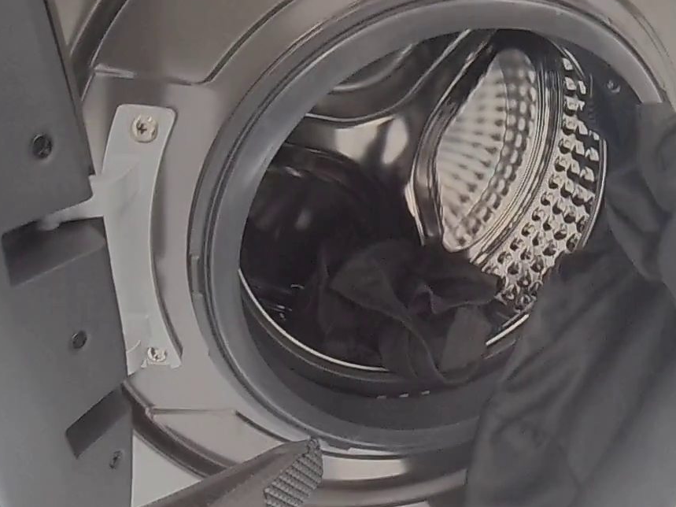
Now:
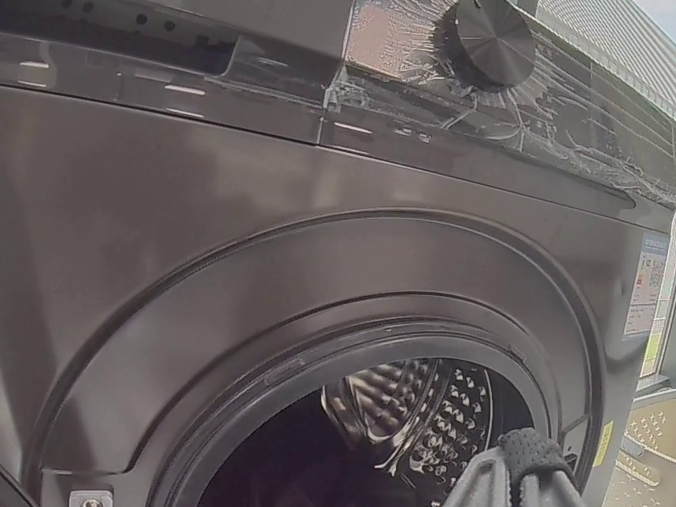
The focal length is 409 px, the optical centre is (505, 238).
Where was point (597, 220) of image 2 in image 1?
out of view
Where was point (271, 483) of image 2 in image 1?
[342, 249]
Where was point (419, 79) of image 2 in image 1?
out of view
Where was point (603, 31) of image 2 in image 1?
out of view
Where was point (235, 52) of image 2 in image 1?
out of view
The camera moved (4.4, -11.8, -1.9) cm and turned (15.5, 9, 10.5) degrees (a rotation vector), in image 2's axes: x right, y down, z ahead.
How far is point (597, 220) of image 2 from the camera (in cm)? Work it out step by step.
Same point in image 1: out of view, so can't triangulate
Estimated depth: about 32.4 cm
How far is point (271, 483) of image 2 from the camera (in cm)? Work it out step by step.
Same point in image 1: (342, 249)
Lens distortion: too large to triangulate
Estimated depth: about 36.1 cm
